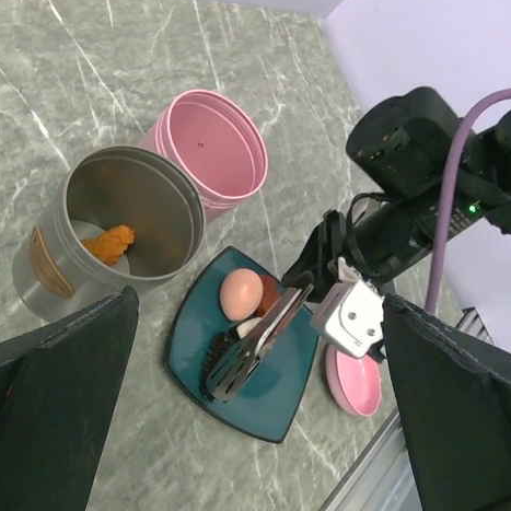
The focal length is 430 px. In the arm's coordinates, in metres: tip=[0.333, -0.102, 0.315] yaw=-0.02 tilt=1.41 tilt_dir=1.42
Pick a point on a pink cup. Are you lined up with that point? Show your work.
Pink cup: pixel (202, 132)
Going straight down, the gripper lands at: (48, 398)
Gap right in the picture: about 0.064 m
Gap up in the picture: about 0.255 m
Picture right, in the arm's axes = (cos(yaw), sin(yaw)) = (cos(-0.02), sin(-0.02)) = (1.000, -0.020)
Picture up, in the arm's axes = (-sin(yaw), cos(yaw)) = (0.020, 1.000)
Move = gap right * picture right + gap up * picture up = 0.064 * (1.000, -0.020) + 0.255 * (0.020, 1.000) = (0.069, 0.254) m
Target = tip + move = (0.333, -0.102) + (0.069, 0.254) = (0.402, 0.152) m
Length of the move = sqrt(0.069^2 + 0.254^2) = 0.263 m
Lined up (within 0.02 m)? 0.263 >= 0.02, so no
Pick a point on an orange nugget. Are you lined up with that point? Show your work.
Orange nugget: pixel (107, 247)
Going straight down, the gripper lands at: (48, 398)
Gap right in the picture: about 0.009 m
Gap up in the picture: about 0.126 m
Picture right, in the arm's axes = (cos(yaw), sin(yaw)) = (cos(-0.02), sin(-0.02)) = (1.000, -0.020)
Picture up, in the arm's axes = (-sin(yaw), cos(yaw)) = (0.020, 1.000)
Move = gap right * picture right + gap up * picture up = 0.009 * (1.000, -0.020) + 0.126 * (0.020, 1.000) = (0.012, 0.126) m
Target = tip + move = (0.333, -0.102) + (0.012, 0.126) = (0.345, 0.024) m
Length of the move = sqrt(0.012^2 + 0.126^2) = 0.127 m
Lined up (within 0.02 m)? 0.127 >= 0.02, so no
